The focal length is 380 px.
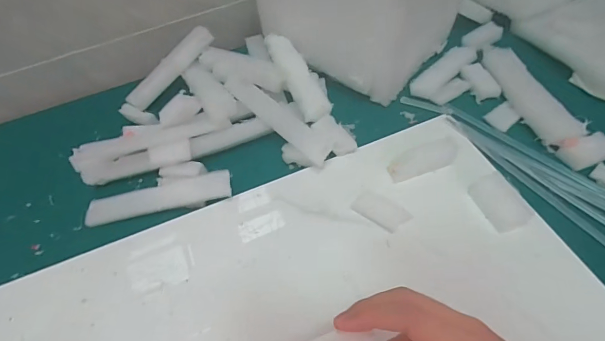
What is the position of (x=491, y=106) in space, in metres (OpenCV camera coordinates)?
(0.247, -0.084, 0.493)

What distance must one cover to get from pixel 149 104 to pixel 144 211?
0.536ft

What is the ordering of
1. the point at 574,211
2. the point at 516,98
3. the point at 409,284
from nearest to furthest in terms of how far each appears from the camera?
the point at 409,284, the point at 574,211, the point at 516,98

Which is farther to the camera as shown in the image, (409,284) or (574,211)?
(574,211)

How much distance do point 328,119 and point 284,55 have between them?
0.13m

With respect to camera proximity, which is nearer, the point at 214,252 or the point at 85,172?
the point at 214,252

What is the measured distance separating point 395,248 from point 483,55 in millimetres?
328

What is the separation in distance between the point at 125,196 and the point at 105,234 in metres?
0.05

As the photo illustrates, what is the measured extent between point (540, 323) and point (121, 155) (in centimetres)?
47.0

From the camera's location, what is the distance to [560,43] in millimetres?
525

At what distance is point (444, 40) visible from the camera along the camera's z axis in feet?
1.82

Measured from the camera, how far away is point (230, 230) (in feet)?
1.33

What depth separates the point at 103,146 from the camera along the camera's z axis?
17.17 inches

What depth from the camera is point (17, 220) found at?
44.5cm

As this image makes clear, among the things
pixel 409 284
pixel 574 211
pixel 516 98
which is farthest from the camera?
pixel 516 98

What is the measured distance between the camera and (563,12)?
1.766 feet

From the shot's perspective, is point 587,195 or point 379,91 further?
point 379,91

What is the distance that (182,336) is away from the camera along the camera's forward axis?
349 millimetres

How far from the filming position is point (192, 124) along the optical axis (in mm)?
453

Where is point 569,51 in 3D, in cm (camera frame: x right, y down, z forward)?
(36.6, -16.2, 51.7)

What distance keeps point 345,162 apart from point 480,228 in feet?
0.53

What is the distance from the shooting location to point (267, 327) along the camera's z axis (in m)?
0.35

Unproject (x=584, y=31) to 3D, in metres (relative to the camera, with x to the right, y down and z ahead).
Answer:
(0.385, -0.189, 0.515)
